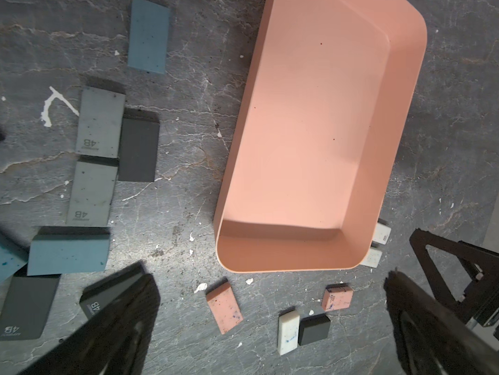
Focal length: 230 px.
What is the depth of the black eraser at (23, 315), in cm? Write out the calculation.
True span ≈ 4.4 cm
Endpoints: (16, 340), (36, 276)
Span in the image = √((36 - 16)² + (340 - 276)²) = 67 px
Depth = focal length · true span / span in the image = 230 · 4.4 / 67 = 15.1 cm
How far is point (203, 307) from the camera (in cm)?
23.2
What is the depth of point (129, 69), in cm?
17.3
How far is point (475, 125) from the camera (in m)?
0.417
